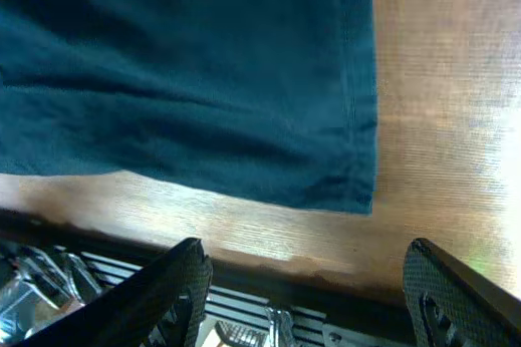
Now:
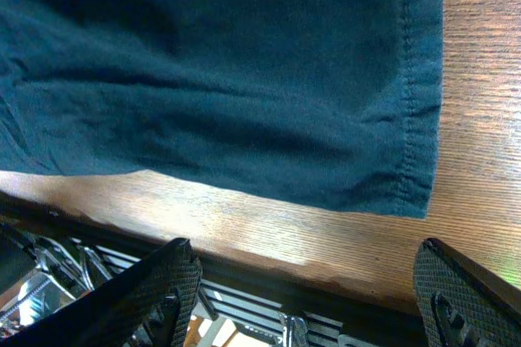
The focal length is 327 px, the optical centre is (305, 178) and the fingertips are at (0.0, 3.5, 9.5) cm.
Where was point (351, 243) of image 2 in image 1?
[332, 237]
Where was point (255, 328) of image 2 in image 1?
[241, 326]
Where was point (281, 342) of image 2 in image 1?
[268, 338]
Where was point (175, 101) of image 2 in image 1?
[152, 110]
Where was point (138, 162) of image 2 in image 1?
[116, 164]
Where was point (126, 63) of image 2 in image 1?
[107, 74]
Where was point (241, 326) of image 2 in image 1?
[228, 325]
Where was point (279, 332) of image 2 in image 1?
[265, 328]
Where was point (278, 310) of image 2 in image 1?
[265, 305]
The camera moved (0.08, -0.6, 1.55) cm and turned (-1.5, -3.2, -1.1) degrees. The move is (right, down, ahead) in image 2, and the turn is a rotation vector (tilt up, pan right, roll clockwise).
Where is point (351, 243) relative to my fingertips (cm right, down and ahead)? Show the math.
Match in image 1: (332, 237)
Lens distortion: small
Corrected for the turn = (332, 237) rotated by (1.5, 3.2, 1.1) degrees = (349, 229)
Parallax in y = 229 − 243 = -14 px
Pixels from centre = 229 − 178 = 51 px
Depth = (focal length × move down − pixels from centre × move ahead) ÷ parallax = (327 × (-0.6) − 51 × 1.55) ÷ (-14) = (-196.2 − 79.05) ÷ (-14) = -275.25 ÷ (-14) = 19.7 cm
Right of the camera = (x − centre x) × depth ÷ focal length = (351 − 305) × 19.7 ÷ 327 = 2.8 cm
Down from the camera = (y − centre y) × depth ÷ focal length = (243 − 178) × 19.7 ÷ 327 = 3.9 cm
From the fingertips = (right, down, depth) − fingertips = (2.8, 3.9, 19.7) − (0.0, 3.5, 9.5) = (2.8, 0.4, 10.2) cm
Between the fingers? no
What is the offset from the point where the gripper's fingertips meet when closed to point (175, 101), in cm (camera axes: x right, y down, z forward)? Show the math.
Match in image 1: (152, 110)
Lens distortion: small
Corrected for the turn = (152, 110) rotated by (1.5, 3.2, 1.1) degrees = (174, 100)
Parallax in x = 174 − 175 = -1 px, too small to triangulate
Depth ≈ 17.4 cm
Right of the camera = (x − centre x) × depth ÷ focal length = (175 − 305) × 17.4 ÷ 327 = -6.9 cm
Down from the camera = (y − centre y) × depth ÷ focal length = (101 − 178) × 17.4 ÷ 327 = -4.1 cm
From the fingertips = (right, down, depth) − fingertips = (-6.9, -4.1, 17.4) − (0.0, 3.5, 9.5) = (-6.9, -7.6, 7.9) cm
Between the fingers? no
